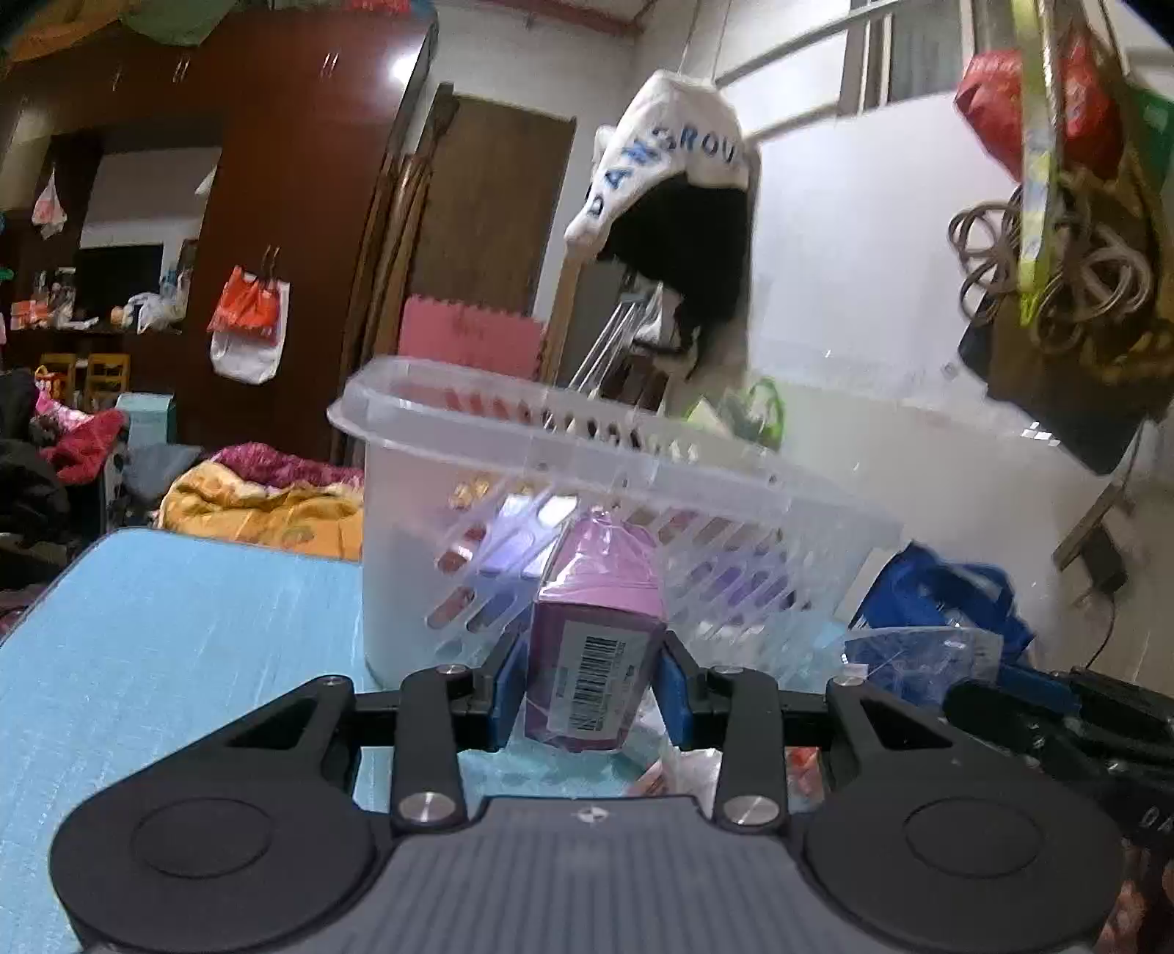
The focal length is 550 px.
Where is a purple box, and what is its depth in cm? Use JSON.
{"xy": [593, 661], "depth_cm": 13.8}
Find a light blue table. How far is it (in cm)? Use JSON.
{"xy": [168, 624], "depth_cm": 20.7}
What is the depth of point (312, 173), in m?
1.748
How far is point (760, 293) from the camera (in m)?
1.244
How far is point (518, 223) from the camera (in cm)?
258.1
